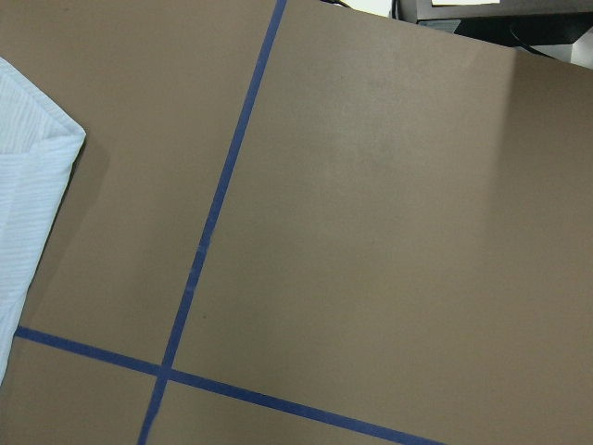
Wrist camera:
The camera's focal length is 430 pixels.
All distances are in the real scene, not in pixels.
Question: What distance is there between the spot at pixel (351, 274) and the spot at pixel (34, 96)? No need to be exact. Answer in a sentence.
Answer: The real-world distance between the spot at pixel (351, 274) and the spot at pixel (34, 96) is approximately 36 centimetres.

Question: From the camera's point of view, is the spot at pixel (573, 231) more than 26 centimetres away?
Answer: yes

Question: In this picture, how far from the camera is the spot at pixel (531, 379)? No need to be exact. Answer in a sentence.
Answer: The camera is separated from the spot at pixel (531, 379) by 39 centimetres.

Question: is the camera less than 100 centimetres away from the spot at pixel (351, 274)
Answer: yes

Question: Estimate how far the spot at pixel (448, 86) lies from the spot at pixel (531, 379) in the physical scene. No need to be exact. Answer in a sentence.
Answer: The actual distance between the spot at pixel (531, 379) and the spot at pixel (448, 86) is close to 29 centimetres.

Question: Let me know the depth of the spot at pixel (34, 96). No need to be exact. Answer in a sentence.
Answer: The spot at pixel (34, 96) is at a depth of 43 centimetres.

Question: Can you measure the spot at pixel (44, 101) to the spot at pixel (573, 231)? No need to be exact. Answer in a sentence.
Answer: The distance separating the spot at pixel (44, 101) and the spot at pixel (573, 231) is roughly 54 centimetres.

